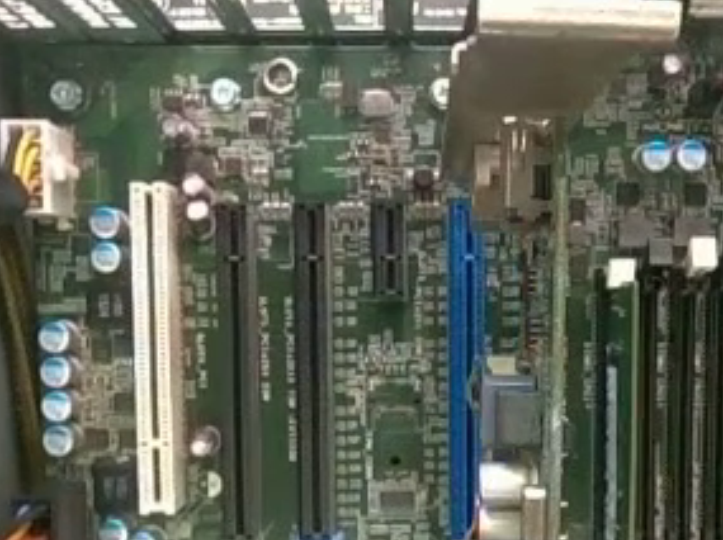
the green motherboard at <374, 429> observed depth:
0.27m
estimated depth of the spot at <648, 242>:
0.25m
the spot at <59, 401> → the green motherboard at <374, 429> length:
0.08m
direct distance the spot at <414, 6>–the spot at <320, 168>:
0.05m
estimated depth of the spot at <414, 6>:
0.25m
